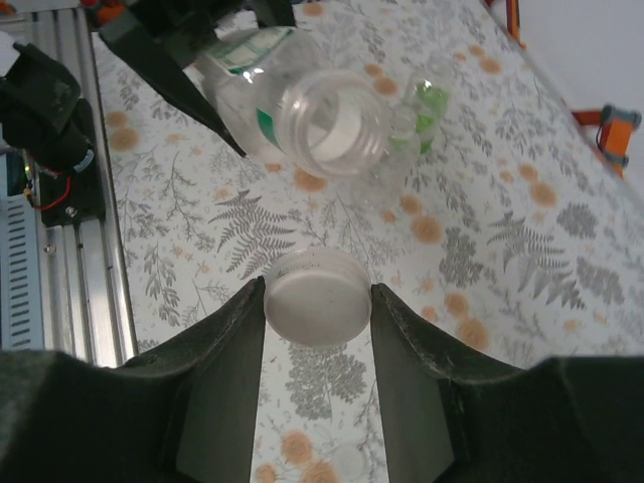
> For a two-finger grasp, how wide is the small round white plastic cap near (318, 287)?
Best guess: 3.6 cm.
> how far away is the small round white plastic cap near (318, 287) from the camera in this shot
The camera is 13.1 cm from the small round white plastic cap near (318, 287).
